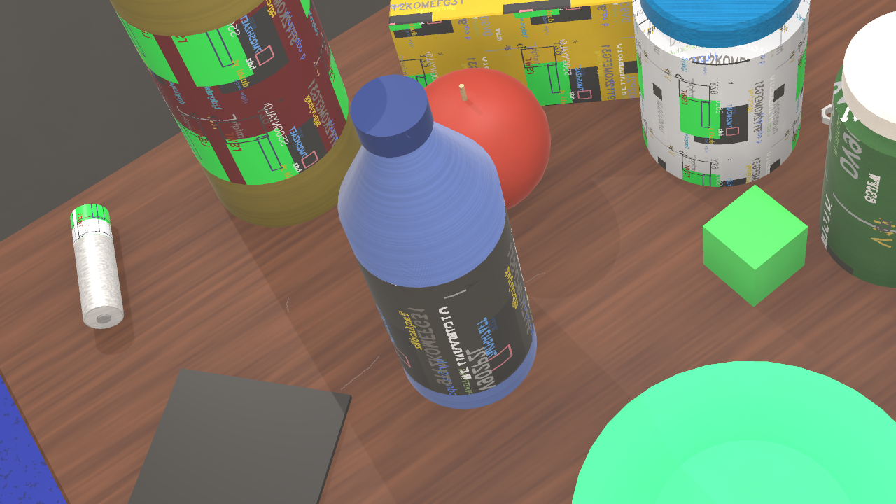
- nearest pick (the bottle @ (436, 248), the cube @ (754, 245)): the bottle
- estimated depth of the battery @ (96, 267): 27.6 in
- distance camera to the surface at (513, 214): 27.5 in
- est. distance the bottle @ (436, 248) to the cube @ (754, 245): 7.0 in
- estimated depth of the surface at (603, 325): 25.7 in
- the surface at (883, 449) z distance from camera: 22.9 in
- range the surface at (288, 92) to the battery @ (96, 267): 5.9 in
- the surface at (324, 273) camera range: 27.5 in
